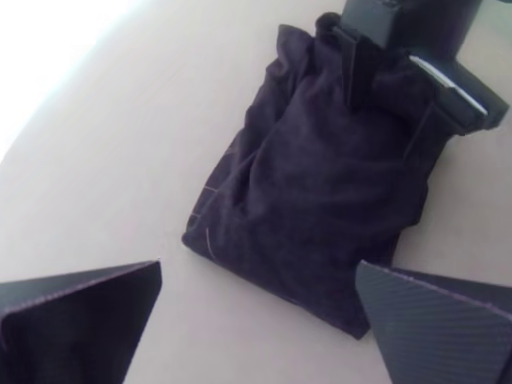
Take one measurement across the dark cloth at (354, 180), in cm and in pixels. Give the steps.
Actual size ≈ 19.0 cm
Edges: (243, 127), (421, 212)
Size in pixels = √((421 - 243)² + (212 - 127)²) = 197 px
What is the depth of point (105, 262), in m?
0.270
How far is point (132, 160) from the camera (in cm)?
31.3
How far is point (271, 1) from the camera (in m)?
0.435
